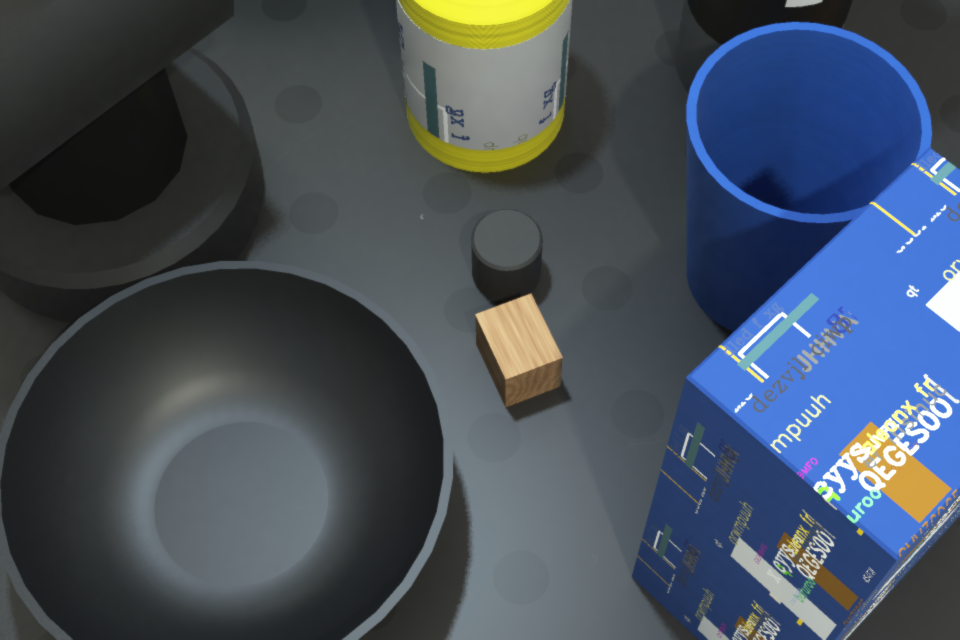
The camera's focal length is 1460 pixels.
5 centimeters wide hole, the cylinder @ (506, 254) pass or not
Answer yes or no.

yes

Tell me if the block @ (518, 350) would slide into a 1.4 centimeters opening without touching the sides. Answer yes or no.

no

